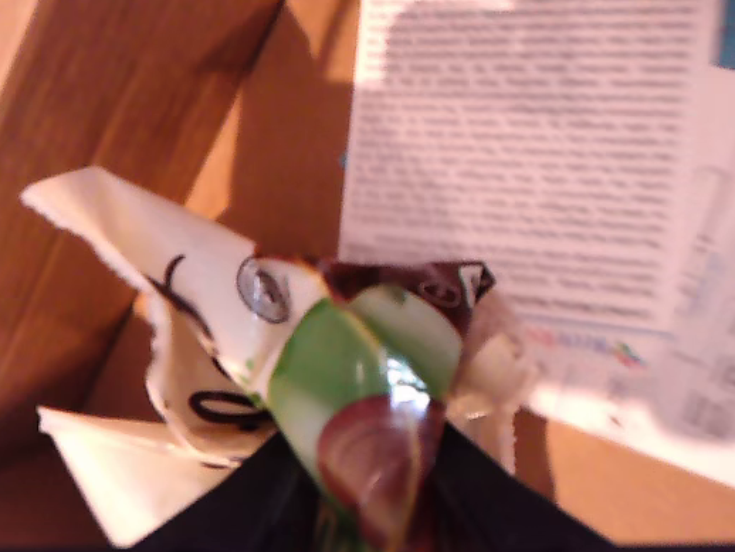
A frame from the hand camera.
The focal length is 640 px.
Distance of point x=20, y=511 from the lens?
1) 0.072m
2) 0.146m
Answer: 2) 0.146m
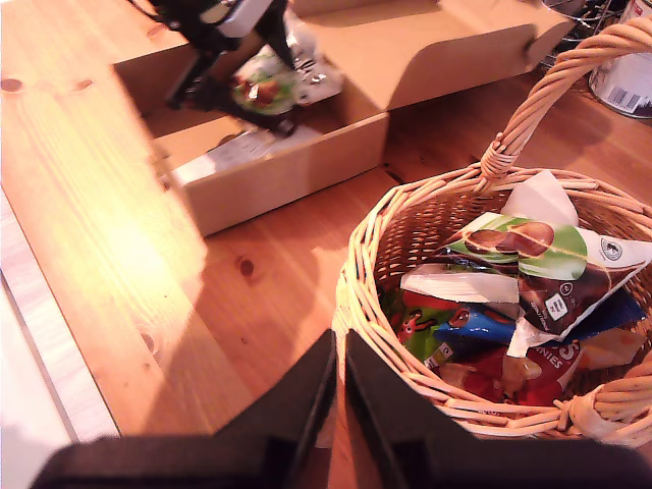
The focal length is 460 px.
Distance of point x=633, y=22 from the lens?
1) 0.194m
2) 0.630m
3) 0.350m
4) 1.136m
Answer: 1) 0.194m
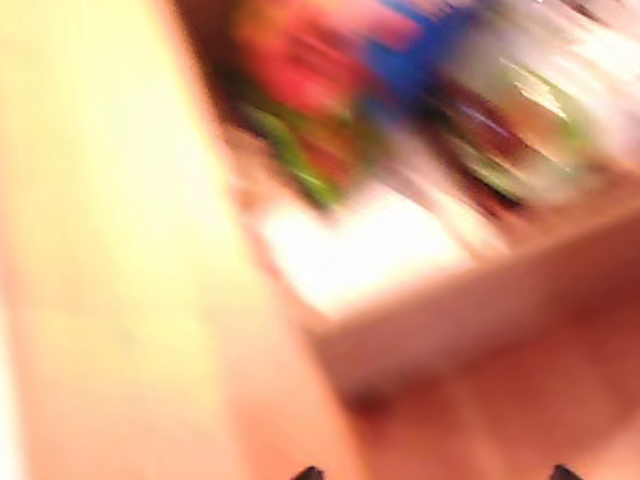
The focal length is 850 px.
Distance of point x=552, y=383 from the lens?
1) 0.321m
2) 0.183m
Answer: 1) 0.321m
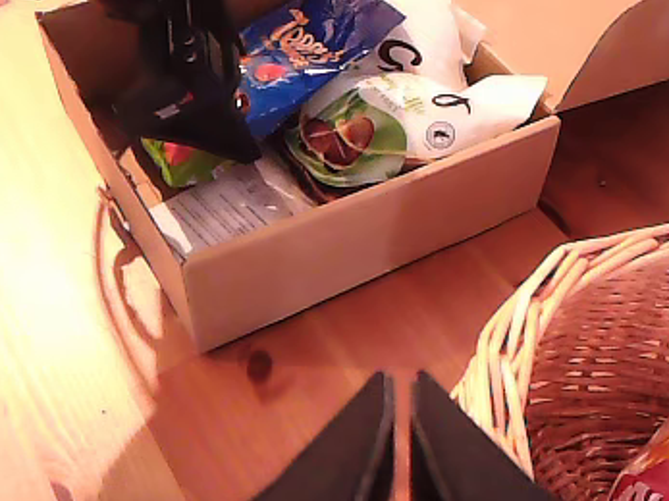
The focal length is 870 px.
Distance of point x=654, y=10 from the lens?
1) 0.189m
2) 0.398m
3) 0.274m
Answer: 2) 0.398m
